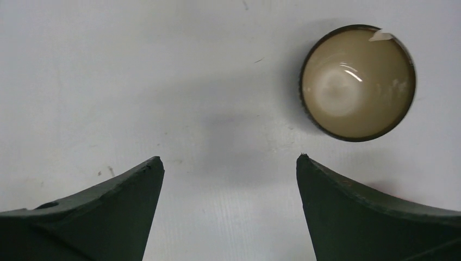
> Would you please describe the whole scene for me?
A pale, lightly marked surface fills most of the view, with a round, glossy, brownish-beige bowl with a dark rim towards the upper right. Two black gripper fingers reach in from the lower left and lower right corners. The rest of the surface is mostly clear, with soft shadows and a few small specks.
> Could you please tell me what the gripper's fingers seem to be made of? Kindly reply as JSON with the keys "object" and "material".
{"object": "gripper fingers", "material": "probably black plastic or rubber"}
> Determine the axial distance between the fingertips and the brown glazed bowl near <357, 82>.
131 mm.
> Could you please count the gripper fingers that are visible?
Two fingers.
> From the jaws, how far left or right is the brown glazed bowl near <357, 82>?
Right 151 mm.
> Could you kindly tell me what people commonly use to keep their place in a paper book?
A bookmark.
